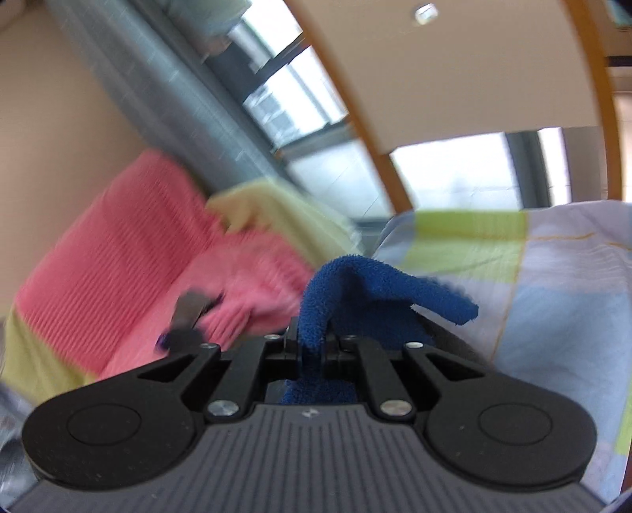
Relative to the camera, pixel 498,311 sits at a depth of 0.278 m.
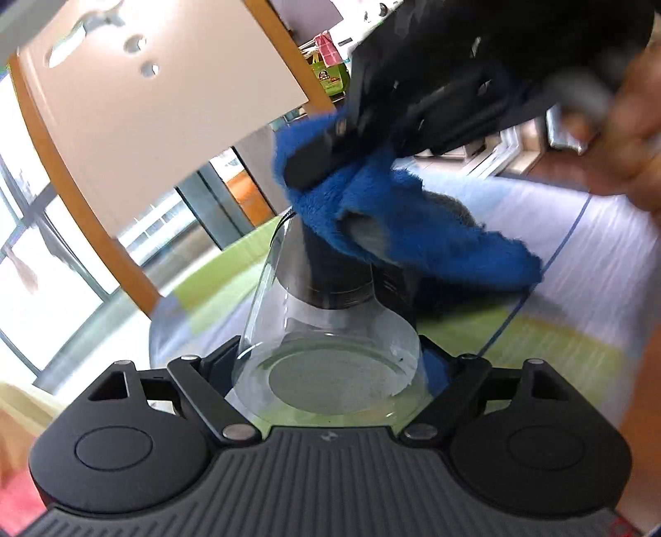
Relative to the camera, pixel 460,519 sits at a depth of 0.034 m.
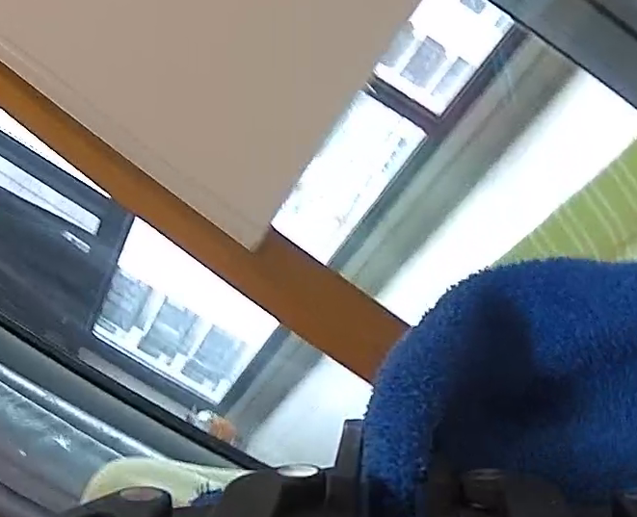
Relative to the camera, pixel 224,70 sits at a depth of 0.383 m.
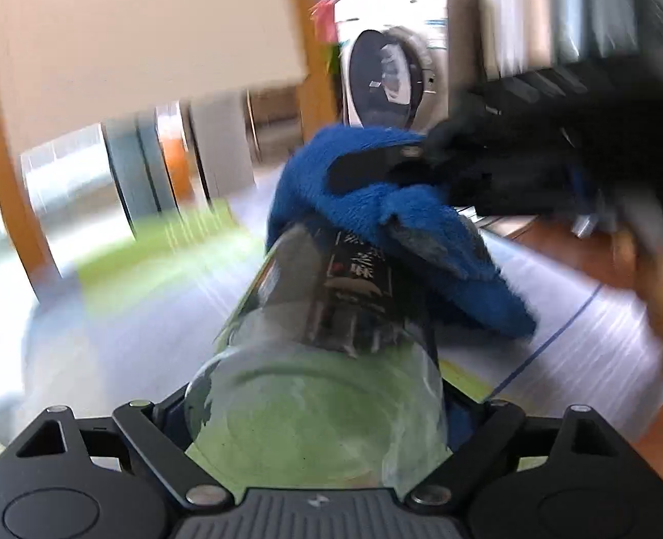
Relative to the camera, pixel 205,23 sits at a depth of 0.326 m.
